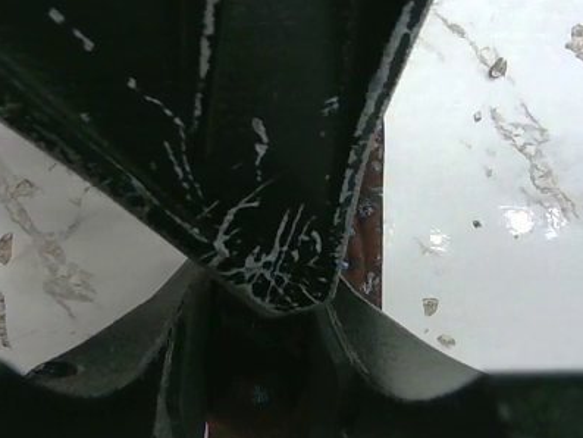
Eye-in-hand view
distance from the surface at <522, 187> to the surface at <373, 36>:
11.9 cm.
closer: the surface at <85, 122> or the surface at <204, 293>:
The surface at <85, 122>.
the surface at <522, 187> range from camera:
16.9 cm.
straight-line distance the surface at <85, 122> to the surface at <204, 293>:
6.9 cm.
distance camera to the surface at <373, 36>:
6.6 cm.
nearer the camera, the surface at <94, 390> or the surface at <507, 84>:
The surface at <94, 390>.
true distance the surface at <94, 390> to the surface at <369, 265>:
9.9 cm.
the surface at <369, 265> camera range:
15.2 cm.
